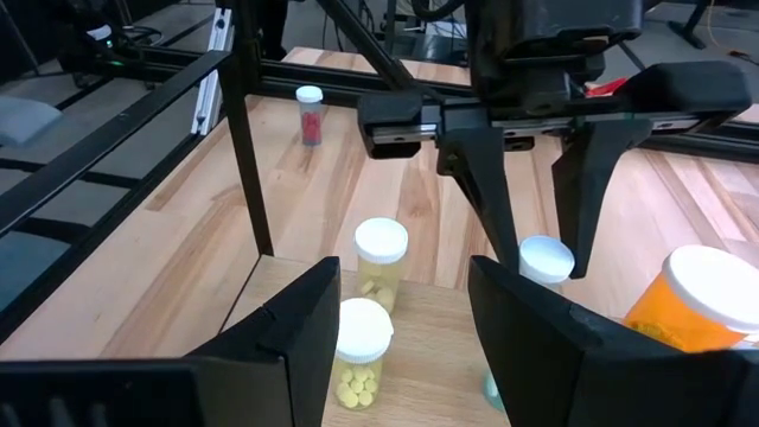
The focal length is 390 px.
Getting the TCP in line with the white cap located at column 364, row 332 takes 1.5 cm to the left and 4.3 cm down.
The side-to-side move that centers the gripper on the bottle located at column 381, row 239 is 0.8 cm to the left.
In the pointing direction, the distance still to close between the jaws and the bottle located at column 381, row 239 is 7.8 cm.
The forward offset of the white cap located at column 364, row 332 from the gripper's fingertips along the gripper's pointing direction is 3.0 cm.
